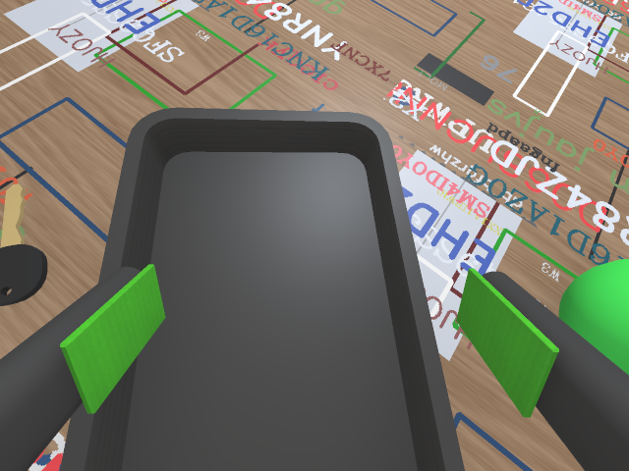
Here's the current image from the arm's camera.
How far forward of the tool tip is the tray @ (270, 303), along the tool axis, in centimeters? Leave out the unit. 2.8
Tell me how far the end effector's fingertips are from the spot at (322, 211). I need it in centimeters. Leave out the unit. 6.6
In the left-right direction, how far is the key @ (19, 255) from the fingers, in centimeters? left by 13.1
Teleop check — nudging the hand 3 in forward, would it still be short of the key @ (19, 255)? no
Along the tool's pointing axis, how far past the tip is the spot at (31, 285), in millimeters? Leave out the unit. 25
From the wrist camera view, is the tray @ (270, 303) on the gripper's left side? yes
